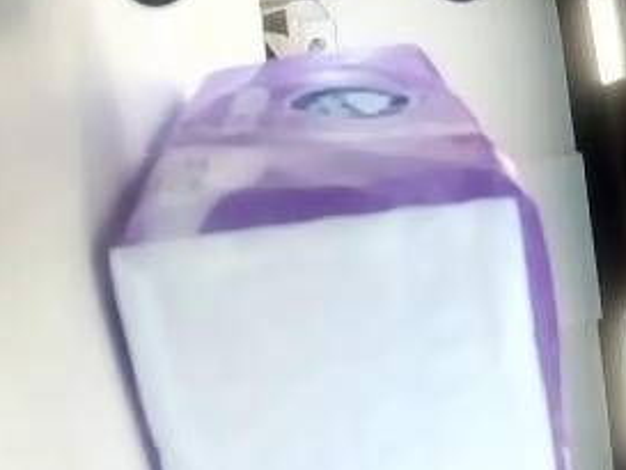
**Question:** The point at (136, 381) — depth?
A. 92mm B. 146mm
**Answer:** B

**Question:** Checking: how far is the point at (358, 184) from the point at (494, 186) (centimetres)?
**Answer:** 1.9cm

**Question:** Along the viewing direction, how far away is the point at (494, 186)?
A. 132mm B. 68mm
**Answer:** A

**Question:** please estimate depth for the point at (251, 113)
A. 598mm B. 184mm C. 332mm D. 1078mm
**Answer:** B

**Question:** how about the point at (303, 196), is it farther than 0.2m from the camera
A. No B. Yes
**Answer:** A

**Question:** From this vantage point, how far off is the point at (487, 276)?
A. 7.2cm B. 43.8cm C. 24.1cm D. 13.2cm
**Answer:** D

